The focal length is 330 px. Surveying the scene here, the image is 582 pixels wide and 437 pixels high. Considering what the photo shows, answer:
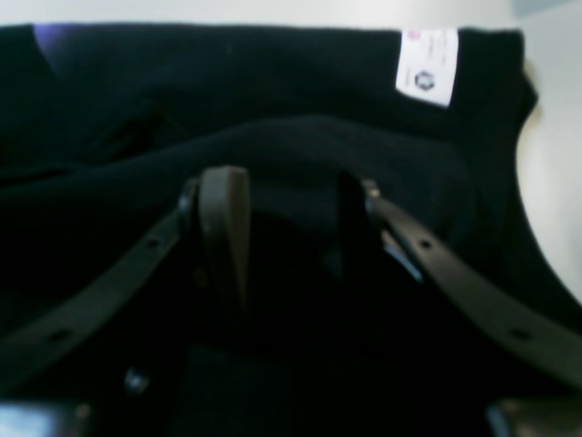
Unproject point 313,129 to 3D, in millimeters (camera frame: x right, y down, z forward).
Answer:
(9, -37, 138)

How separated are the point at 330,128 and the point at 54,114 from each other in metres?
0.120

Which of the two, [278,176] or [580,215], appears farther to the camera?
[580,215]

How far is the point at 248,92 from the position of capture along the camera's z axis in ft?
0.539

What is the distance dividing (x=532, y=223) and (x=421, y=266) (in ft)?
0.424

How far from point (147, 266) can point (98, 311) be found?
0.015 meters

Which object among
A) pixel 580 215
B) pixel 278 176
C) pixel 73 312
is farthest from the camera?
pixel 580 215

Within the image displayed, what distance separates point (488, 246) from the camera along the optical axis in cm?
13.8

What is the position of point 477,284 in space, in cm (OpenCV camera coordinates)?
(3.7, 1.3, 6.6)

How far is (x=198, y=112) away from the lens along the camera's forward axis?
145mm

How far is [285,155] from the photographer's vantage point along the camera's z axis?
130 mm

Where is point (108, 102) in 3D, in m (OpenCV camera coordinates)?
(-0.079, -0.050, 0.144)

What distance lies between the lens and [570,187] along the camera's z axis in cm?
17.1

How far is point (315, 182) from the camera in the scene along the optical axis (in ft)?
0.421

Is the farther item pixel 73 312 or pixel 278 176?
pixel 278 176

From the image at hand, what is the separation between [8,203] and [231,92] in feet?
0.326

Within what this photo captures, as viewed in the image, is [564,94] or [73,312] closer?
[73,312]

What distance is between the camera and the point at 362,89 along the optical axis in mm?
169

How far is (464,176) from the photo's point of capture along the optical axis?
0.145 m

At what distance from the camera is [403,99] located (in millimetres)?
169

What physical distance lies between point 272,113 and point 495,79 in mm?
120

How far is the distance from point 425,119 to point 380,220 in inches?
4.01

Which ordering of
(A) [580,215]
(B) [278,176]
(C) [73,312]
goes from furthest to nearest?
(A) [580,215]
(B) [278,176]
(C) [73,312]
